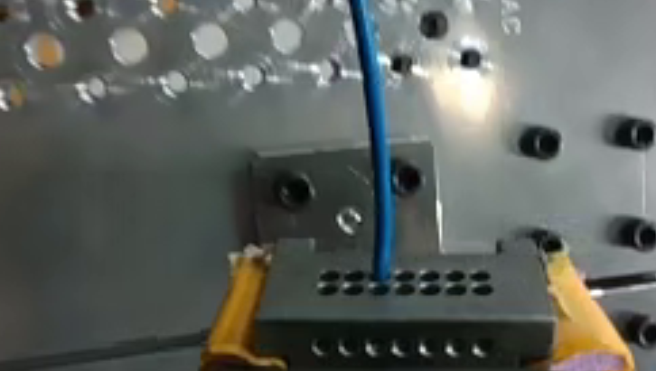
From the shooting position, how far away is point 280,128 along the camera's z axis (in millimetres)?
220

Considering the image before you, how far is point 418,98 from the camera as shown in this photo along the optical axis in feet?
0.736

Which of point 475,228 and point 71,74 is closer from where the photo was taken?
point 71,74

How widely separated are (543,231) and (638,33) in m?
0.064

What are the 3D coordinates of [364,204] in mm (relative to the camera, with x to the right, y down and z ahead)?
(10, 5, 222)

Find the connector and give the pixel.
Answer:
(407, 299)

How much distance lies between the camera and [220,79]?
216 mm

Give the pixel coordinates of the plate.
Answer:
(340, 193)

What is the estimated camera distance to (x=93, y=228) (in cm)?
21.8

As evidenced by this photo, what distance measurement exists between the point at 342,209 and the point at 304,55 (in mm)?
43

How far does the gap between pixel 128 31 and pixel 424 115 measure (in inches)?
3.18

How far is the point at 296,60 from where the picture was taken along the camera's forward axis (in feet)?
0.714

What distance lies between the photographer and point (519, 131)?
9.06 inches

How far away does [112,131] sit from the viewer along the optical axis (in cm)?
21.5

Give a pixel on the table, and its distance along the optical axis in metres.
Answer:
[12,217], 0.215 metres

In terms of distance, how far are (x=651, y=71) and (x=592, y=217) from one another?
46 millimetres

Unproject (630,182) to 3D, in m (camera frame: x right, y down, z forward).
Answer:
(0.090, -0.001, 0.237)

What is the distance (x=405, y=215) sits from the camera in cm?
22.3
